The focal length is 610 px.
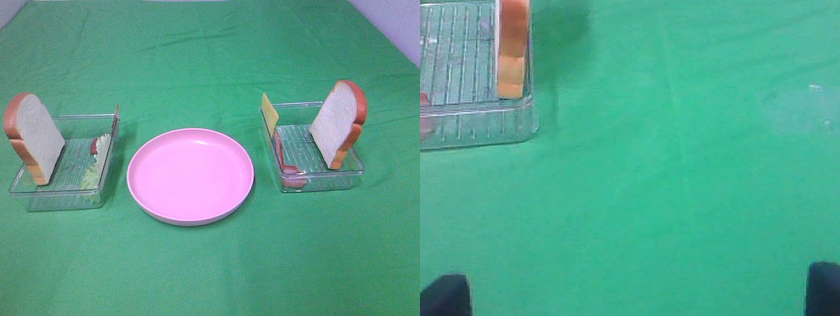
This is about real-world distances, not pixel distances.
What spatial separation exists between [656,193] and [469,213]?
127 millimetres

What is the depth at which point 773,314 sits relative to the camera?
367 mm

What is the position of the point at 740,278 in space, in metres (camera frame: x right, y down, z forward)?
(0.069, 0.075, 0.381)

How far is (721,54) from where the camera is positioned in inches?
20.08

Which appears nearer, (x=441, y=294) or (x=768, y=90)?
(x=441, y=294)

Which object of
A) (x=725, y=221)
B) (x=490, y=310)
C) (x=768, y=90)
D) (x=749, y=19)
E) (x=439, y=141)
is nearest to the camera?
(x=490, y=310)

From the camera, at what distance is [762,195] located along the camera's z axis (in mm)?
420

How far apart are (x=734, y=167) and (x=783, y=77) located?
10.5 cm

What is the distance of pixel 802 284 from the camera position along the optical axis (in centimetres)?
37.9

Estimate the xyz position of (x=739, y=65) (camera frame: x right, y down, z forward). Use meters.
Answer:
(0.091, -0.077, 0.502)

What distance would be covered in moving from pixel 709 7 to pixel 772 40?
0.067m

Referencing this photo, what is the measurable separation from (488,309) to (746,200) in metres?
0.183

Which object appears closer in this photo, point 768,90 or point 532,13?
point 768,90

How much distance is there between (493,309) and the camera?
367 mm

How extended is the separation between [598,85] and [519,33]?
84 millimetres

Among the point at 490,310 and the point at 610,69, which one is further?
the point at 610,69

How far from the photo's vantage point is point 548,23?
53.1 centimetres

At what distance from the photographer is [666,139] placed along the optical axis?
451 mm

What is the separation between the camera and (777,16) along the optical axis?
541 mm

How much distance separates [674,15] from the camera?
21.29 inches

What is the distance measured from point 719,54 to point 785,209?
0.519 ft

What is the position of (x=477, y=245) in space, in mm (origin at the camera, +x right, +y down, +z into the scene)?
(-98, 56, 394)

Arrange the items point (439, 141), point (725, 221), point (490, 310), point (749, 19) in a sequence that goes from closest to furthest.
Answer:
point (490, 310) < point (725, 221) < point (439, 141) < point (749, 19)
